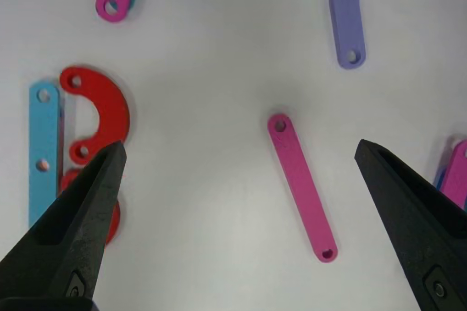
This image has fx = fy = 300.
<question>What's the depth of the single pink strip at pixel [302, 188] in this frame? Report lengths in centimeters.</question>
<answer>22.9</answer>
<question>What's the distance to the blue strip at pixel [42, 150] from the camera position? Report lengths in centimeters.</question>
<answer>21.2</answer>
<question>Does the single pink strip at pixel [302, 188] fit in 4 centimeters of space side to side? Return a boolean.</question>
<answer>true</answer>
